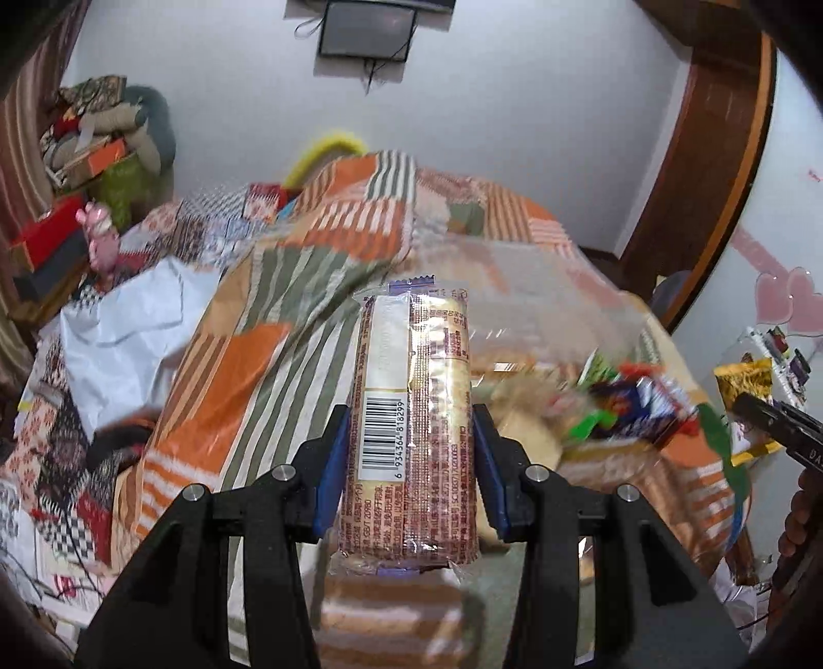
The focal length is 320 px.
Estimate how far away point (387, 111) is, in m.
1.219
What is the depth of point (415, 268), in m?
0.428
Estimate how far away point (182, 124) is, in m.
0.959
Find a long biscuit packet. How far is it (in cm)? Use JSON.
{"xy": [407, 512], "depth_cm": 8.3}
